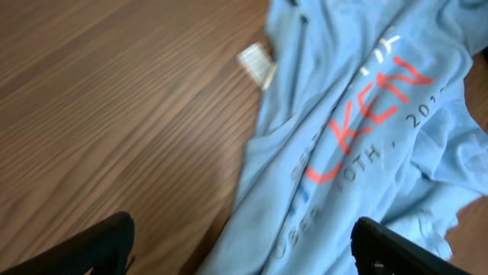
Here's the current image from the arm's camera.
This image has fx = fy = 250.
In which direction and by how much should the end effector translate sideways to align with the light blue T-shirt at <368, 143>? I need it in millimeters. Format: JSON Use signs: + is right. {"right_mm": 135}
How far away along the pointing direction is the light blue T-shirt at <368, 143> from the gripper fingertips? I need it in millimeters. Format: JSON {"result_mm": 168}
